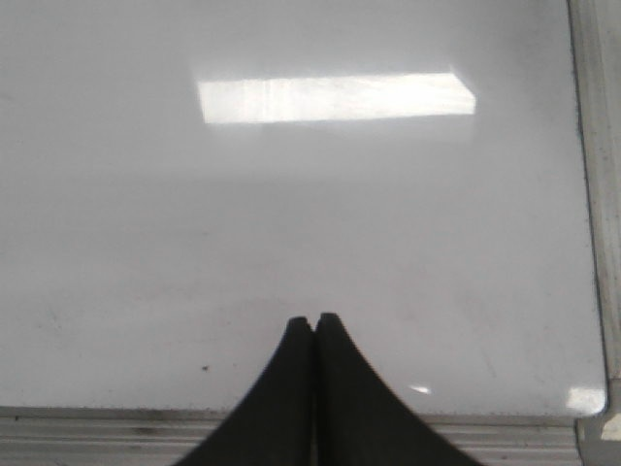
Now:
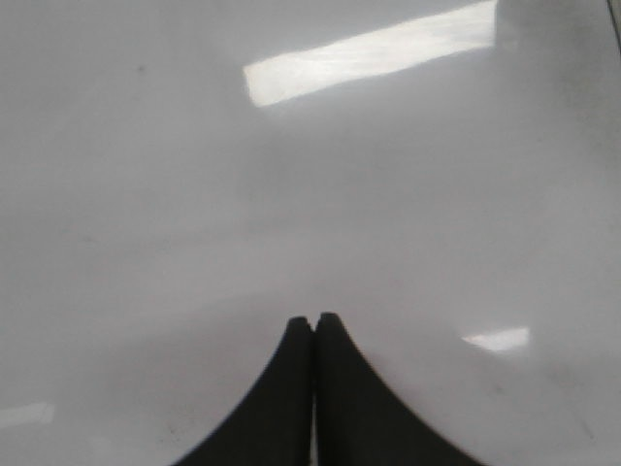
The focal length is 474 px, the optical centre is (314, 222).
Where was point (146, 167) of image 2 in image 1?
[87, 43]
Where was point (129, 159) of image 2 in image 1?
[71, 32]
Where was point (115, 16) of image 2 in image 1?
out of view
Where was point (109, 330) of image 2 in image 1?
[3, 206]
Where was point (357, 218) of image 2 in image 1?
[302, 138]
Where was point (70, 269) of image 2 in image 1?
out of view
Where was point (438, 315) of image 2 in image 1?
[364, 246]
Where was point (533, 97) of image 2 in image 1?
[487, 58]
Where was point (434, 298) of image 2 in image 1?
[364, 229]
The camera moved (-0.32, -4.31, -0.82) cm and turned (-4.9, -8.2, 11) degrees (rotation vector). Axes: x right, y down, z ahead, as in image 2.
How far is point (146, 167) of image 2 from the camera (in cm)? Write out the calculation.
In image 1: (87, 43)
Lens distortion: small
Corrected for the turn = (87, 43) rotated by (4.9, 8.2, -11) degrees = (127, 48)
Shift in y = 48 - 167 = -119 px
Pixels from centre = 48 - 222 = -174 px
Depth = (focal length * move down - pixels from centre * move ahead) / shift = (474 * (-4.31) - (-174) * (-0.82)) / (-119) = (-2042.94 - 142.68) / (-119) = -2185.62 / (-119) = 18.4 cm
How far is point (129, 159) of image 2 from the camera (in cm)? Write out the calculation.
In image 1: (71, 32)
Lens distortion: small
Corrected for the turn = (71, 32) rotated by (4.9, 8.2, -11) degrees = (111, 41)
Shift in y = 41 - 159 = -118 px
Pixels from centre = 41 - 222 = -181 px
Depth = (focal length * move down - pixels from centre * move ahead) / shift = (474 * (-4.31) - (-181) * (-0.82)) / (-118) = (-2042.94 - 148.42) / (-118) = -2191.36 / (-118) = 18.6 cm
